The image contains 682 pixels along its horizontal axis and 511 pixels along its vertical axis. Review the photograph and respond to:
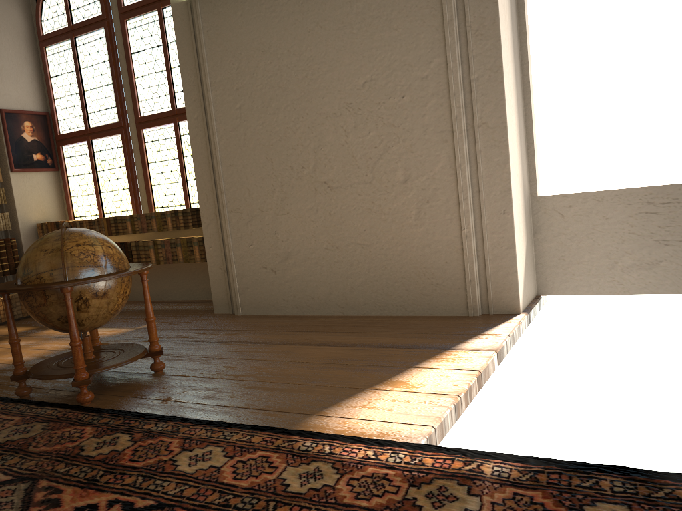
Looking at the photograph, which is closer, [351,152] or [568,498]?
[568,498]

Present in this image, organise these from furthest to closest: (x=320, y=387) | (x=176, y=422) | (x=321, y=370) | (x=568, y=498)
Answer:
(x=321, y=370) > (x=320, y=387) > (x=176, y=422) > (x=568, y=498)

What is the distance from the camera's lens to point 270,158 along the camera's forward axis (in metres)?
7.02

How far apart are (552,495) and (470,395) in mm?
1588

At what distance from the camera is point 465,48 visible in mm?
5852

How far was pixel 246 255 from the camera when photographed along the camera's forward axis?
24.4 feet

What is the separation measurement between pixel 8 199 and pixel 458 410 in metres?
8.67

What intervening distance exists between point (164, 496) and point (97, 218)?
23.0 ft

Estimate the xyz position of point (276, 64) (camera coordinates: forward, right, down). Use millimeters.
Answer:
(6775, -737, -2332)

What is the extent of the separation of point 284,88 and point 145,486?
16.1 ft

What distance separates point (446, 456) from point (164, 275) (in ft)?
24.1

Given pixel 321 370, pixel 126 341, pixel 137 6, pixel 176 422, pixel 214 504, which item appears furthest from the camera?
pixel 137 6

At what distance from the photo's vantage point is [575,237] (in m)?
6.52

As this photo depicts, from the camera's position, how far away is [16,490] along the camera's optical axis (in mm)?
3219

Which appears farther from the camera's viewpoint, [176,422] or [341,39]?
[341,39]

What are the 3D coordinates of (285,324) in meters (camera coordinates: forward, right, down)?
(6.79, -0.64, 0.66)

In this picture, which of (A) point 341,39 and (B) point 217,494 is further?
(A) point 341,39

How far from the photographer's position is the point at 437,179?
6.12 metres

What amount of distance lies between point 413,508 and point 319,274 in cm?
451

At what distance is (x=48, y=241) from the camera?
4.79m

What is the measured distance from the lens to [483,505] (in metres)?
2.57

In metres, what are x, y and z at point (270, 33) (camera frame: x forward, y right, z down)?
(6.74, -0.80, -2.67)

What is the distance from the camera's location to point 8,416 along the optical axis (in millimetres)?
4499
